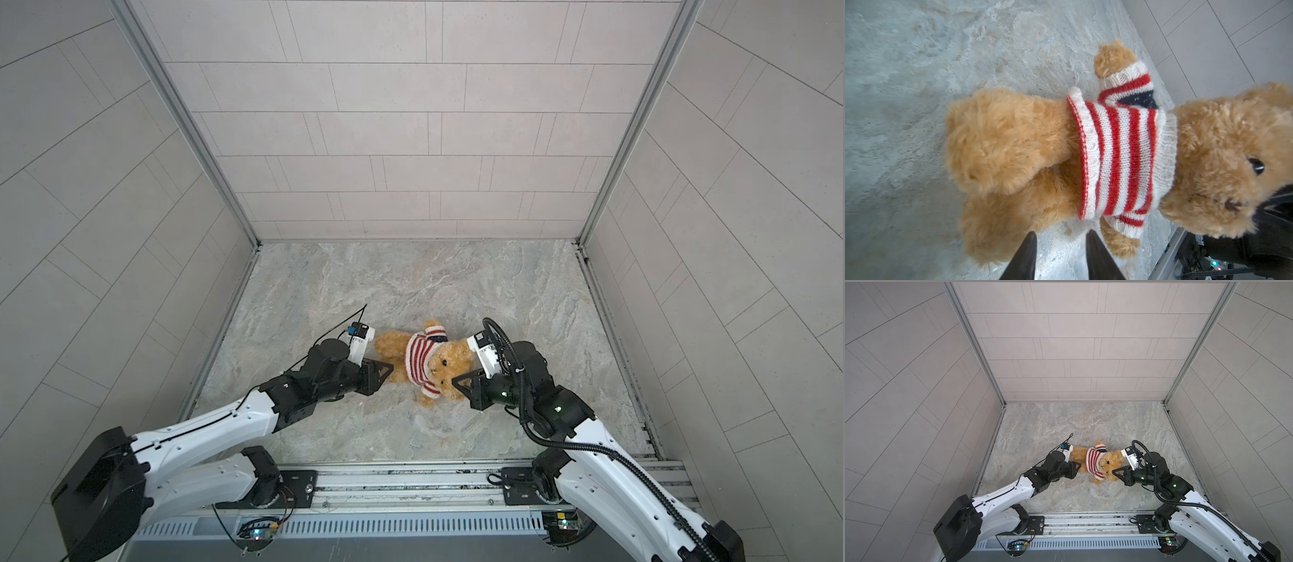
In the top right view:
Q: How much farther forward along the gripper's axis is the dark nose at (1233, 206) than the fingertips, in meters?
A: ~0.019 m
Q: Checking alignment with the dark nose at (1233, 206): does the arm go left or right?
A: Right
